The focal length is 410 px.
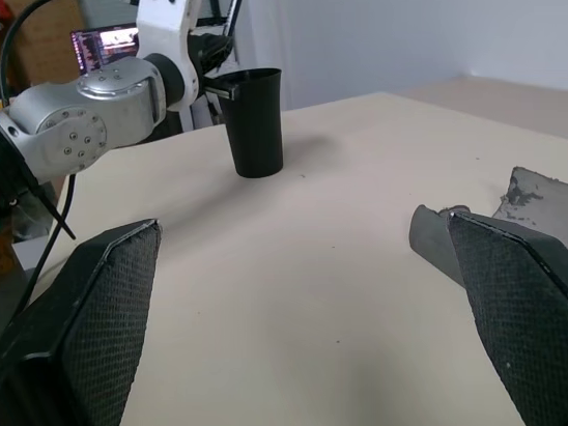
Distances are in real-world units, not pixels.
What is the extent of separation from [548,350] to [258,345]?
20.1cm

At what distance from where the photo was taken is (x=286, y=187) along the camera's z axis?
454mm

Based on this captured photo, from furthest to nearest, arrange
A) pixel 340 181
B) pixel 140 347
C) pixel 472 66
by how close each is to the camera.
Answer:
pixel 472 66 → pixel 340 181 → pixel 140 347

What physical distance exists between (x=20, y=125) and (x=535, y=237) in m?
0.301

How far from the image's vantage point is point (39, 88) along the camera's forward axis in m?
0.279

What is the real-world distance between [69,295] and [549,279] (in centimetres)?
7.7

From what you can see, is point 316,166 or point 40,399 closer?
point 40,399

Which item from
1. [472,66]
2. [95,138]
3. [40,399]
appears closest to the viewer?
[40,399]

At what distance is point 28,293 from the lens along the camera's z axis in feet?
1.025

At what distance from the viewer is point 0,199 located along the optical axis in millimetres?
264

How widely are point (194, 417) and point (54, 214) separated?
0.668ft

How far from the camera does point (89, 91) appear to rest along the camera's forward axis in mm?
292

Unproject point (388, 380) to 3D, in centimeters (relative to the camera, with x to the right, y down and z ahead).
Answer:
(5.5, 8.8, 21.8)

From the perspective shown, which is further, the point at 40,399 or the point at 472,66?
the point at 472,66

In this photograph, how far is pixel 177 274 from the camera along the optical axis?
32.6 cm

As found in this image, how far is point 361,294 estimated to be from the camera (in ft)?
0.931

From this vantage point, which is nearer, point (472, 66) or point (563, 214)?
point (563, 214)

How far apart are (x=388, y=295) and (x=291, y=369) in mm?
87

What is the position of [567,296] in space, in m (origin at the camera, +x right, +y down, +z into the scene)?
(0.043, 0.013, 0.065)

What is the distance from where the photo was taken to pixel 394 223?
35.9 cm

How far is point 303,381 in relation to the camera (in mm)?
224

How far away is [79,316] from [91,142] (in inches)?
10.62

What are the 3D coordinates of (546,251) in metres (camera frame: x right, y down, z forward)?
(0.046, 0.007, 0.073)
